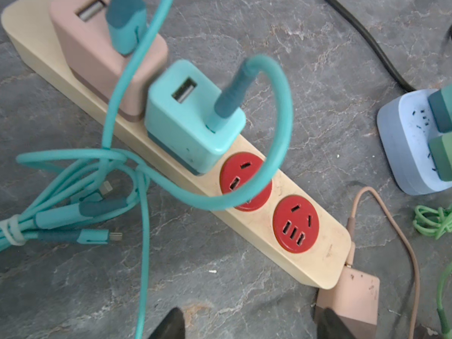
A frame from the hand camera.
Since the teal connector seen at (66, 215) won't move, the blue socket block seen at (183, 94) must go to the left in the image to meet it.
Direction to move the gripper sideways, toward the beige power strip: right.
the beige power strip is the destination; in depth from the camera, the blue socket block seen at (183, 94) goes farther
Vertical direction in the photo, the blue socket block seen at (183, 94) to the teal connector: down.
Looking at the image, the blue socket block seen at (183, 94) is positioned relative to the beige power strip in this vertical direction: up.
